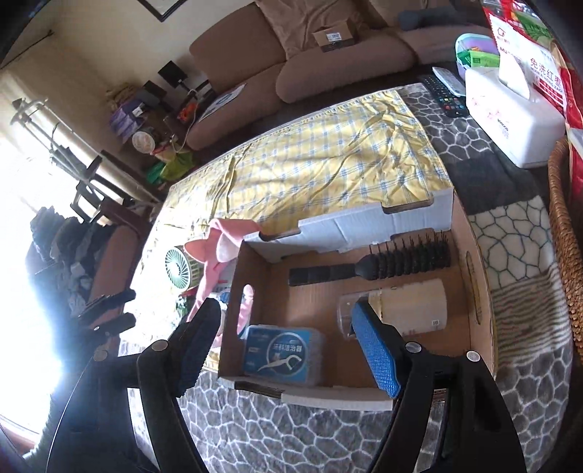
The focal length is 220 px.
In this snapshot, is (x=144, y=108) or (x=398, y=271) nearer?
(x=398, y=271)

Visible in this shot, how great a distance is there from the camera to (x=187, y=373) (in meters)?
0.069

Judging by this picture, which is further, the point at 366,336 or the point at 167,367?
the point at 366,336

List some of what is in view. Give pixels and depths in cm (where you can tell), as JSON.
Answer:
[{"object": "cream bottle", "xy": [412, 306], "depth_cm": 15.9}, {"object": "white tissue box", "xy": [510, 109]}, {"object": "black hairbrush", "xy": [368, 269], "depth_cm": 22.7}, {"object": "blue floss-pick box", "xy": [281, 355], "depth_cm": 20.4}]

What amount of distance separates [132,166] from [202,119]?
1.053m

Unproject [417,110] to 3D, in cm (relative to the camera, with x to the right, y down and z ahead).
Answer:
(24.5, -24.6, 31.5)

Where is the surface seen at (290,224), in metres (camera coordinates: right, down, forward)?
(0.007, -0.025, 0.334)

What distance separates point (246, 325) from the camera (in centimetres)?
26.0

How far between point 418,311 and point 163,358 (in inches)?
7.08

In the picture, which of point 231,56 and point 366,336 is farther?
point 231,56

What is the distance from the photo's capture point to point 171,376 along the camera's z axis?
61 millimetres

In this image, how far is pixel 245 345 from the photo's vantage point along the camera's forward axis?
9.22 inches

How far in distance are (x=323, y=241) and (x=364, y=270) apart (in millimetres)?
59

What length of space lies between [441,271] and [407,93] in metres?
0.397

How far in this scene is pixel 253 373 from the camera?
20.7cm

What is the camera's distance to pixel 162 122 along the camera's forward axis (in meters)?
1.483

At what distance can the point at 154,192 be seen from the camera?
1355 mm

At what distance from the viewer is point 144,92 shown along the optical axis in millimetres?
1234
